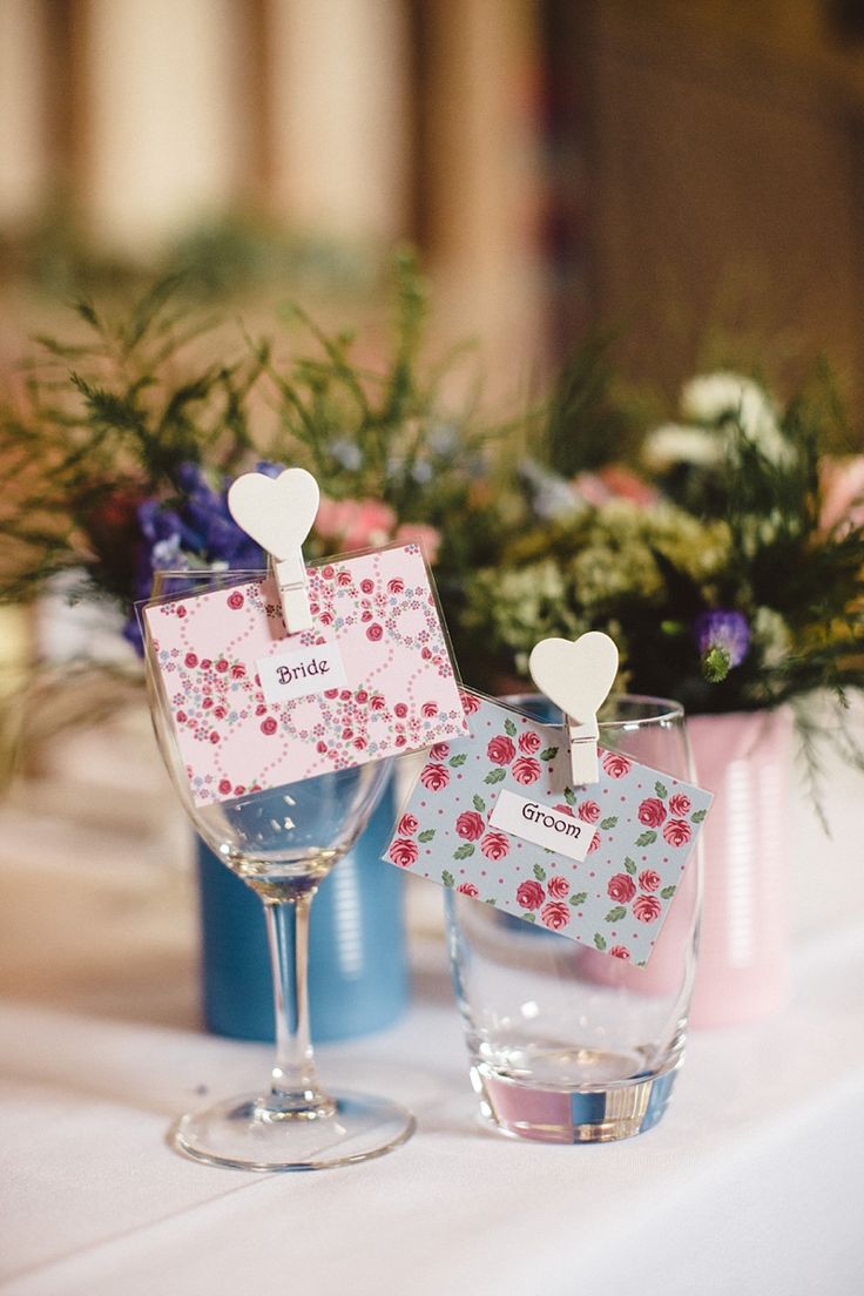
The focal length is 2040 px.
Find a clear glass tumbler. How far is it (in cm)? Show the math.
Pixel: (578, 994)
Endpoints: (547, 1142), (636, 699)
Size in the image = √((636 - 547)² + (1142 - 699)²) = 452 px
Physical size ≈ 13.4 cm
Depth = focal length × physical size / size in the image = 2040 × 13.4 / 452 = 60.5 cm
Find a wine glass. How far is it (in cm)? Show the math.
Pixel: (283, 886)
Endpoints: (230, 575), (309, 1167)
Size in the image = √((309 - 230)² + (1167 - 575)²) = 597 px
Physical size ≈ 17.8 cm
Depth = focal length × physical size / size in the image = 2040 × 17.8 / 597 = 60.8 cm
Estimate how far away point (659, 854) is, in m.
0.58
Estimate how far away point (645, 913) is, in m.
0.58
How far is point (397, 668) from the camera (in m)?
0.58
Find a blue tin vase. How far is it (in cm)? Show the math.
Pixel: (335, 944)
Endpoints: (202, 983), (402, 912)
Size in the image = √((402 - 202)² + (983 - 912)²) = 212 px
Physical size ≈ 7.4 cm
Depth = focal length × physical size / size in the image = 2040 × 7.4 / 212 = 71.2 cm
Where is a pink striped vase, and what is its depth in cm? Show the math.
Pixel: (741, 864)
Endpoints: (738, 1020), (747, 711)
Size in the image = √((747 - 738)² + (1020 - 711)²) = 309 px
Physical size ≈ 10.7 cm
Depth = focal length × physical size / size in the image = 2040 × 10.7 / 309 = 70.6 cm
